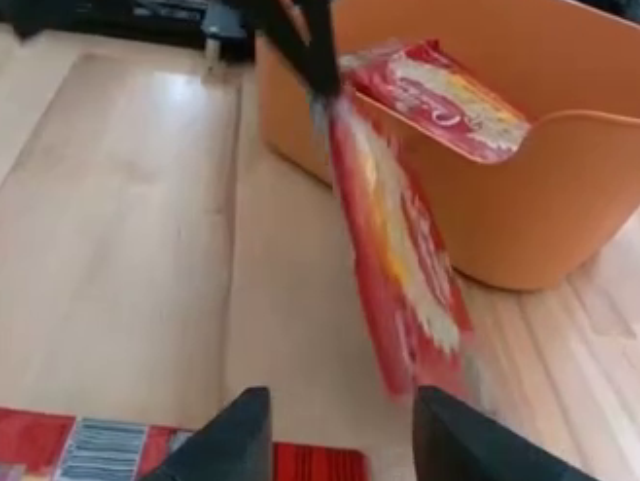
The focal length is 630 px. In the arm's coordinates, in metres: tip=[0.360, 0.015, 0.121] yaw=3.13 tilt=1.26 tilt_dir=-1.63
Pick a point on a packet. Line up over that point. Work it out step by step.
Packet: at (14, 472)
Going straight down, the gripper lands: below the picture
Gap right in the picture: about -0.090 m
Gap up in the picture: about 0.058 m
Picture right, in the arm's axes = (cos(yaw), sin(yaw)) = (cos(3.13), sin(3.13)) = (-1.000, 0.012)
Picture up, in the arm's axes = (-sin(yaw), cos(yaw)) = (-0.012, -1.000)
Move = gap right * picture right + gap up * picture up = -0.090 * (-1.000, 0.012) + 0.058 * (-0.012, -1.000) = (0.089, -0.059) m
Target = tip + move = (0.360, 0.015) + (0.089, -0.059) = (0.449, -0.044) m
Distance to move = sqrt(0.089^2 + (-0.059)^2) = 0.107 m
Already lined up (within 0.02 m)? 0.107 >= 0.02, so no
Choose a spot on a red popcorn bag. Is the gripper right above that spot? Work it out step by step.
Red popcorn bag: at (407, 76)
Going straight down, the gripper lands: below the picture
Gap right in the picture: about 0.071 m
Gap up in the picture: about 0.332 m
Picture right, in the arm's axes = (cos(yaw), sin(yaw)) = (cos(3.13), sin(3.13)) = (-1.000, 0.012)
Picture up, in the arm's axes = (-sin(yaw), cos(yaw)) = (-0.012, -1.000)
Move = gap right * picture right + gap up * picture up = 0.071 * (-1.000, 0.012) + 0.332 * (-0.012, -1.000) = (-0.075, -0.331) m
Target = tip + move = (0.360, 0.015) + (-0.075, -0.331) = (0.285, -0.316) m
Distance to move = sqrt((-0.075)^2 + (-0.331)^2) = 0.339 m
Lined up (within 0.02 m)? 0.339 >= 0.02, so no
